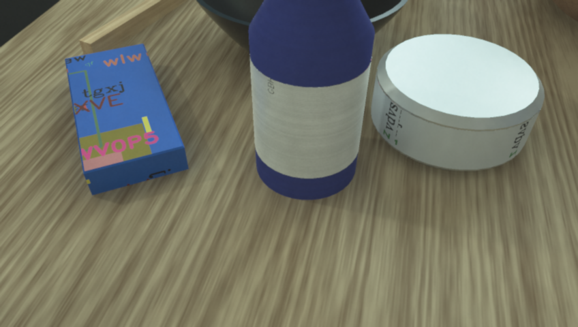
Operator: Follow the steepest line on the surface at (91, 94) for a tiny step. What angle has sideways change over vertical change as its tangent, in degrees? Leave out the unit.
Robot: 90
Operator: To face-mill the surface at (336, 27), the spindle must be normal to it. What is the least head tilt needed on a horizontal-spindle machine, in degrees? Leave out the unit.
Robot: 31
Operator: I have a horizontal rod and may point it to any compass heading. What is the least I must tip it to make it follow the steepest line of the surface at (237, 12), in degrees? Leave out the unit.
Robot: 51
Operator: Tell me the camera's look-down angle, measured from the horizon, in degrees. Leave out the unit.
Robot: 44
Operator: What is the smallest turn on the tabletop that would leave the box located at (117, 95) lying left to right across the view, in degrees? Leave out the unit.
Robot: 67
